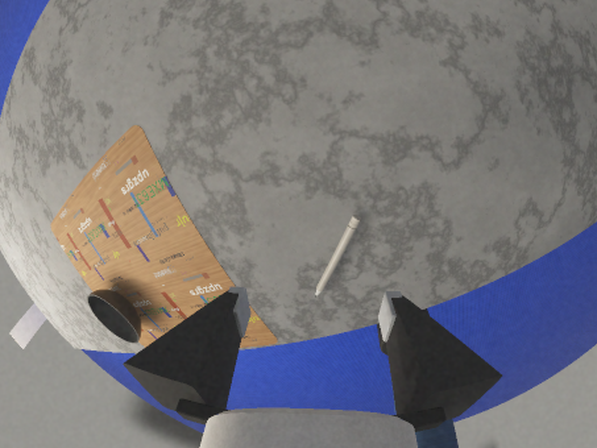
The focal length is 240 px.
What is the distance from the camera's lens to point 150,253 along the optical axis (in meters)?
0.31

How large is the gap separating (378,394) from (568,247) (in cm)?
191.2

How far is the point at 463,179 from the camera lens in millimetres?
211

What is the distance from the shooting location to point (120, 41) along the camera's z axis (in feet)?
0.56

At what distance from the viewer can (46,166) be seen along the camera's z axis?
0.863ft

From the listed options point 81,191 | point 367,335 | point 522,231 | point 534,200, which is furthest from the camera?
point 367,335

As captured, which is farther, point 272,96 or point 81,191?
point 81,191

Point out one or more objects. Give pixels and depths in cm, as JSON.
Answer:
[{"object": "pen", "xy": [338, 253], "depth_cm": 26.0}, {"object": "bowl", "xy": [113, 316], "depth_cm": 39.7}]

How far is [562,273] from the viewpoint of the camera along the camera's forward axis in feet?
3.03

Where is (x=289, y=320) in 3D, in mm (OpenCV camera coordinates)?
(-15, 142, 338)

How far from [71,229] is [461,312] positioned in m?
1.69

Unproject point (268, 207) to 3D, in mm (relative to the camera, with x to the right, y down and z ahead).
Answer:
(-32, -17, 254)

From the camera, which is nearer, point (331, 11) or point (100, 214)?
point (331, 11)

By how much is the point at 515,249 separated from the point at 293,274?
312 millimetres

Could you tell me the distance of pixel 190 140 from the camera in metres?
0.23

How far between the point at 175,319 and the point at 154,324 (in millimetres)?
81

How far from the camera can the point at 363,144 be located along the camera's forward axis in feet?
0.69

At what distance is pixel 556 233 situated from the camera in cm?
21.6
